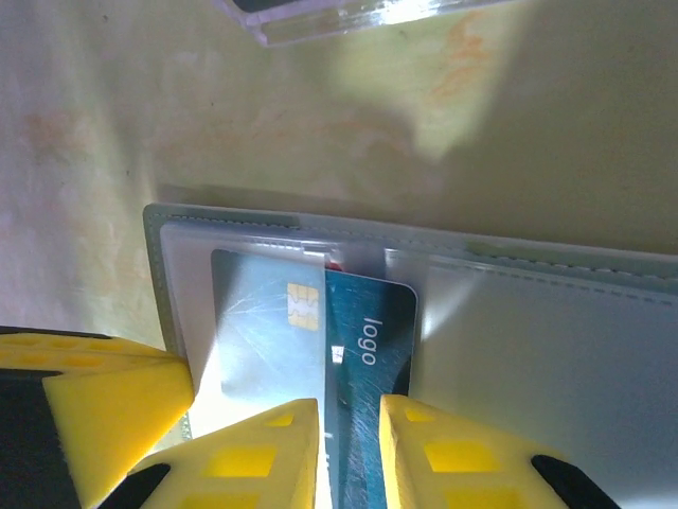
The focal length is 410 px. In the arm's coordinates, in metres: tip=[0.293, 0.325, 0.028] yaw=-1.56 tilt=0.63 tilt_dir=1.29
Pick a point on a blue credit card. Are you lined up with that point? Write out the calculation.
Blue credit card: pixel (371, 339)
Spot straight below the gripper: (361, 405)
Offset right in the picture ≈ 0.003 m
Offset up in the picture ≈ 0.019 m
Picture right, in the arm's axes = (cos(yaw), sin(yaw)) = (cos(-1.56), sin(-1.56)) = (0.011, -1.000)
Picture up, in the arm's axes = (-sin(yaw), cos(yaw)) = (1.000, 0.011)
Move = offset right * picture right + offset up * picture up = 0.003 * (0.011, -1.000) + 0.019 * (1.000, 0.011) = (0.019, -0.003) m
New position = tip + move = (0.293, 0.325) + (0.019, -0.003) = (0.312, 0.322) m
Length of the move = sqrt(0.019^2 + (-0.003)^2) = 0.019 m
Lined up (within 0.02 m)? 0.019 < 0.02, so yes
